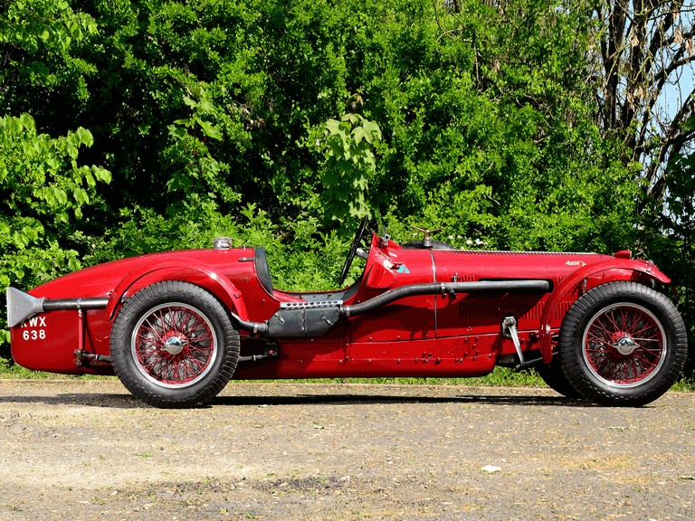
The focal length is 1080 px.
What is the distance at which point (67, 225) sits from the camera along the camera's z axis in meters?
14.8

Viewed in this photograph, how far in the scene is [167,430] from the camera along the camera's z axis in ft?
23.4

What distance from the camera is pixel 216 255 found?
8469 mm

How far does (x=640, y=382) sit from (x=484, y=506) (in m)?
3.78

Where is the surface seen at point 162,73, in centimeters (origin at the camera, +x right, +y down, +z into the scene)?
(-255, -257, 1484)

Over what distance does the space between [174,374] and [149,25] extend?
791cm

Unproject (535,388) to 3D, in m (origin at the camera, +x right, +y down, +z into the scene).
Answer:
(1.80, 1.23, 10.35)

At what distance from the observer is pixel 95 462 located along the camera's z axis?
598 centimetres

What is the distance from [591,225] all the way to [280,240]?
4.37 meters

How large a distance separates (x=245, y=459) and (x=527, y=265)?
3.34 m

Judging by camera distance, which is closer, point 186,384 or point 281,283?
point 186,384

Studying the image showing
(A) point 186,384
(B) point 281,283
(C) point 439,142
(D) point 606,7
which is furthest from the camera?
(D) point 606,7

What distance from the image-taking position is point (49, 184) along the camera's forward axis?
46.2ft

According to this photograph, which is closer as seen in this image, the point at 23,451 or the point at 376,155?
the point at 23,451

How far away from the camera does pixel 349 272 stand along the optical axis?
12.9m

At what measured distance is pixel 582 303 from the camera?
26.8ft

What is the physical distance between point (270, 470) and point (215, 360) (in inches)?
92.4

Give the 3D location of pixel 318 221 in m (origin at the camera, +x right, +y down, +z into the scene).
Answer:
(-0.41, -0.55, 15.05)

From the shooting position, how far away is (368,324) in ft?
27.3

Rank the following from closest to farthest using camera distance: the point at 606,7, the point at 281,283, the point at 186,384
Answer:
1. the point at 186,384
2. the point at 281,283
3. the point at 606,7

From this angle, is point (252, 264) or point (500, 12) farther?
point (500, 12)

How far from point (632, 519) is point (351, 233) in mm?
9837

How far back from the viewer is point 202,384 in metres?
7.99
